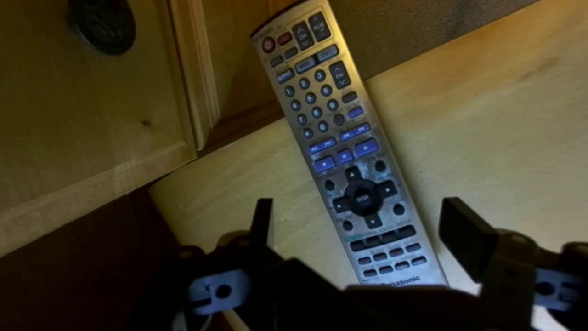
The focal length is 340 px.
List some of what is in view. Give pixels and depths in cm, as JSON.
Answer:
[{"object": "dark knob", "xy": [103, 25], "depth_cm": 15.7}, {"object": "chair", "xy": [496, 119], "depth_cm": 17.4}]

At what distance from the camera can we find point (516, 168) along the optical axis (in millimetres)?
178

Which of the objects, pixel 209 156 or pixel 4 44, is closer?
pixel 4 44

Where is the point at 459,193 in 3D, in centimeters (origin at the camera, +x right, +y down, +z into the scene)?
(9.2, 1.5, 19.1)

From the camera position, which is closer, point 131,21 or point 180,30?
point 131,21

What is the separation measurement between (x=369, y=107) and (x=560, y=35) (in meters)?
0.092

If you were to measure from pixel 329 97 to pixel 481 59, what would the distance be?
7.9 centimetres

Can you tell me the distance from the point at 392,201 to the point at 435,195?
0.025 metres

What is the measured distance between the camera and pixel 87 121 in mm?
170

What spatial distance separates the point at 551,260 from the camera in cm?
11.3

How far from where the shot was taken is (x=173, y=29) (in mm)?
217

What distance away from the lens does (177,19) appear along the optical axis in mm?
220

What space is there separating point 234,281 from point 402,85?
0.135m

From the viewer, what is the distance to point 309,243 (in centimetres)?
24.0

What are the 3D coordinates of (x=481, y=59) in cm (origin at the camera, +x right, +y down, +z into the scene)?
(9.3, -5.5, 17.0)

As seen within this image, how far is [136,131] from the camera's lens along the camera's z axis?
0.199 meters

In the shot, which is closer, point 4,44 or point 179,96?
point 4,44

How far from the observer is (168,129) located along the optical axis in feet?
0.730
